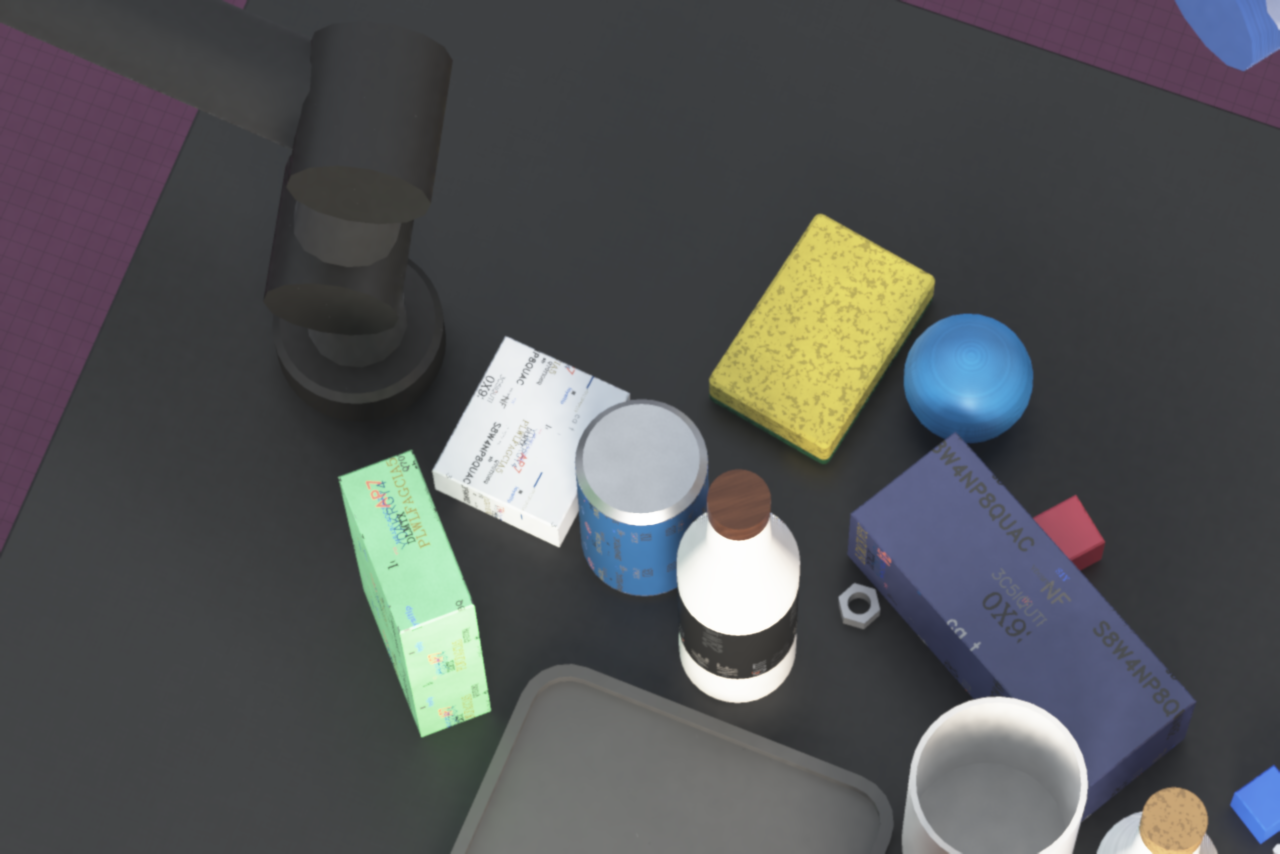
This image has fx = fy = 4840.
The depth at the sponge at 821,338 is 2.52 m.
The distance from the box at 416,592 to the ball at 968,378 is 0.33 m.
The depth at the ball at 968,378 is 2.47 m.
Measured in 3D, the distance from the sponge at 821,338 to the bottle at 738,592 is 0.23 m.
The 3D distance between the point at 1082,608 and the point at 952,531 comes to 0.08 m.
The z-distance from the camera to the point at 736,670 is 2.43 m.
